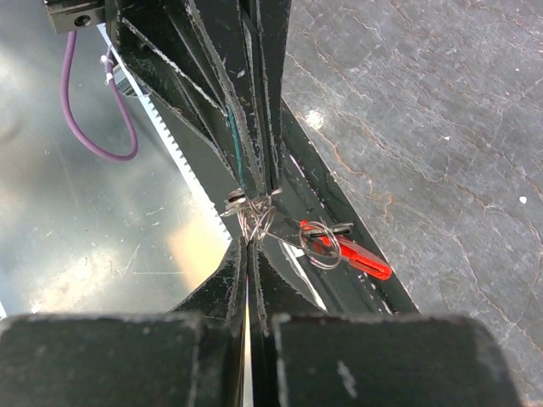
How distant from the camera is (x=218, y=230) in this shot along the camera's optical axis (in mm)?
446

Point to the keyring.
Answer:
(322, 246)

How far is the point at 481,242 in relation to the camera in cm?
39.6

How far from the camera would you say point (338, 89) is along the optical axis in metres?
0.426

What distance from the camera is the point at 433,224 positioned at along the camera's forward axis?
0.405m

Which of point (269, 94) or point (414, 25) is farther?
point (414, 25)

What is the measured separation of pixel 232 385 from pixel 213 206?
1.312ft

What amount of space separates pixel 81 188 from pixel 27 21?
0.860 feet

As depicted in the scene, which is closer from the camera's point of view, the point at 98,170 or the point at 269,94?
the point at 269,94

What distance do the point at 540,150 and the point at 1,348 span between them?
1.543ft

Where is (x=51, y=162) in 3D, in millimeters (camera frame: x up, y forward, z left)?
(58, 493, 308)

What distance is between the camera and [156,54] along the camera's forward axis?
13.3 cm

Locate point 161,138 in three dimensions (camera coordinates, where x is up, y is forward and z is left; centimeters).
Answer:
(8.3, 46.3, 14.2)

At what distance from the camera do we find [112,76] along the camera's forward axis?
18.56 inches

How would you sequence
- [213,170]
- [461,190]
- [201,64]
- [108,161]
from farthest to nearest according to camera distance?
[108,161], [213,170], [461,190], [201,64]

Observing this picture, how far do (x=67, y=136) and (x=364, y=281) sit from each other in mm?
433

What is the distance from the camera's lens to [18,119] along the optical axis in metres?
0.506

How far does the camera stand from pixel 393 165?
0.414 meters
